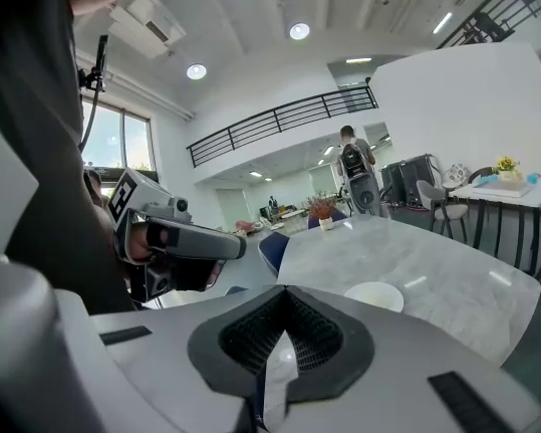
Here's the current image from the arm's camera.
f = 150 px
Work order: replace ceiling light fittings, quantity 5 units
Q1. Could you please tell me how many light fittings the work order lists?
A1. 5 units

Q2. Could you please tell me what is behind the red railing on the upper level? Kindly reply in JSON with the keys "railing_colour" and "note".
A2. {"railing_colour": "black", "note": "The railing is black, not red; behind it are pale walls and ceiling lights."}

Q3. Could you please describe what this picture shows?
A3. A wide-angle view from a gripper shows a pale table with a plate and a potted plant, a person holding a handheld device on the left, and another person wearing a backpack further back in a bright, high-ceilinged room.

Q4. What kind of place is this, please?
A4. It is a bright indoor room with white walls, a high ceiling and an upper level with a railing.

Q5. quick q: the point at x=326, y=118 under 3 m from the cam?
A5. no

